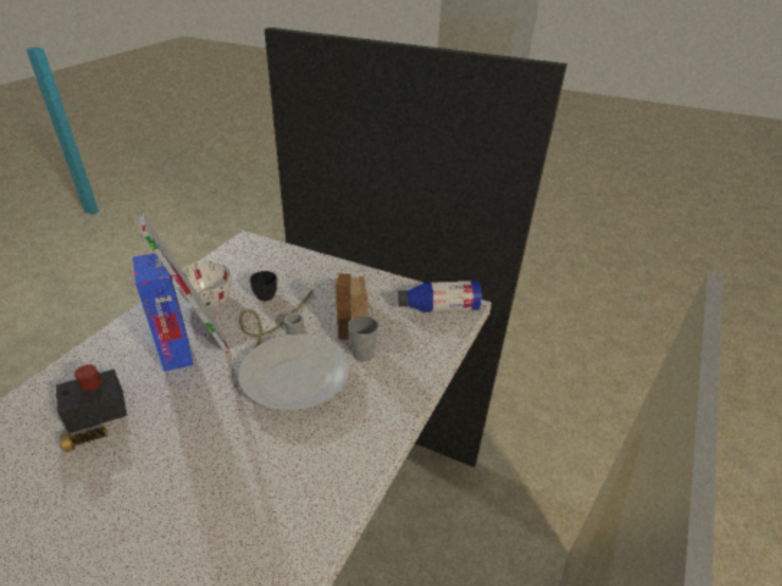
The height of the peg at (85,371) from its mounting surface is 2.5 centimeters.
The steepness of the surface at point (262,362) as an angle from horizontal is 29 deg.
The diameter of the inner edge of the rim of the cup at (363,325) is 4.5 centimeters.
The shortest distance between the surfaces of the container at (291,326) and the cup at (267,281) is 8.1 centimeters.
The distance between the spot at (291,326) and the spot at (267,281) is 15.4 centimeters.
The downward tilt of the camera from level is 35 deg.
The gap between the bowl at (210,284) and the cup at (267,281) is 3.1 centimeters.
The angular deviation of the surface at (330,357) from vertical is 60 deg.
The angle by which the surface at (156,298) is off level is 90 deg.
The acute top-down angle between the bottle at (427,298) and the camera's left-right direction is 6 deg.
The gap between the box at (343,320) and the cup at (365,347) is 1.9 centimeters.
